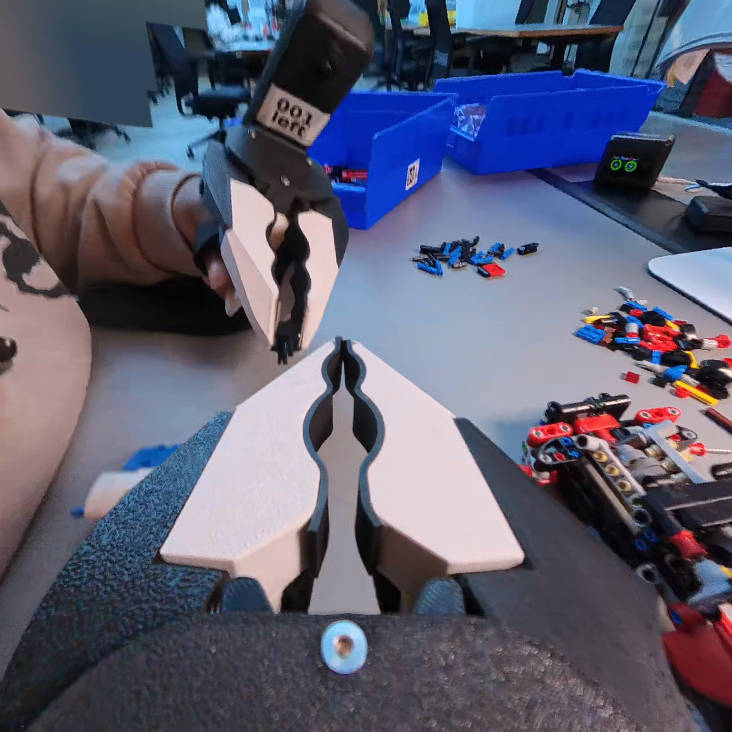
I'd like the distance from the camera to the spot at (226, 545). In centimetres, please. Answer: ~6.3 centimetres
Between the spot at (535, 243) and the spot at (76, 482), what's closest to the camera? Answer: The spot at (76, 482)
Next, the distance between the spot at (226, 545) and the spot at (682, 652). In centimetres, please. Answer: ~17.4 centimetres
Is distance camera to the spot at (682, 652) smaller than 30 centimetres? True or false? Answer: True
What's the depth to the spot at (371, 242) in centimetres? Answer: ~45.4 centimetres
Estimate, in the real 3D scene, the distance from the spot at (76, 482) to the spot at (535, 243). In centimetres, please. Answer: ~45.4 centimetres
How far is the spot at (315, 418) located from the spot at (371, 242) in centimetres? Answer: ~39.1 centimetres
